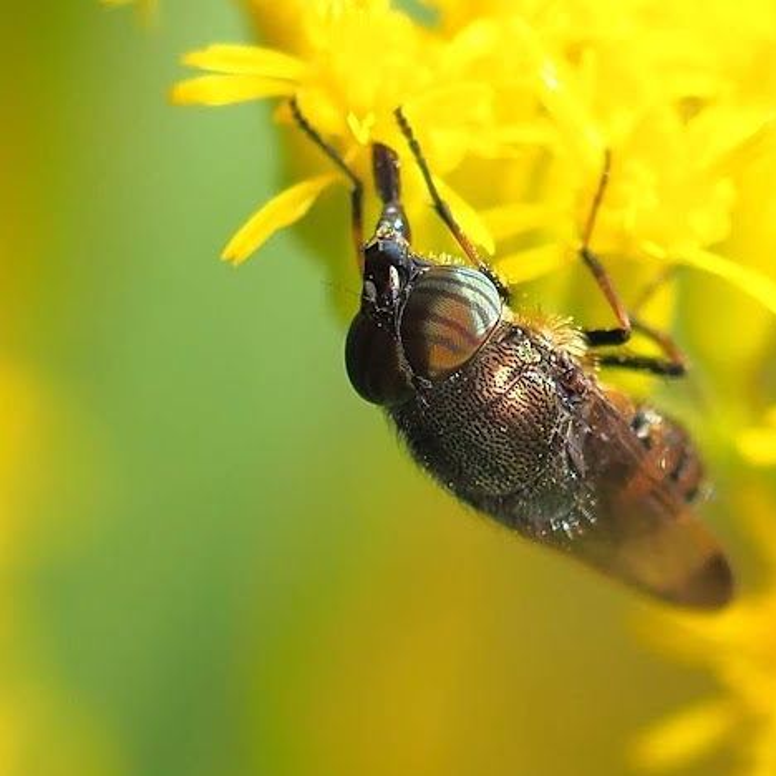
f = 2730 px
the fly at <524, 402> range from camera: 0.042 m
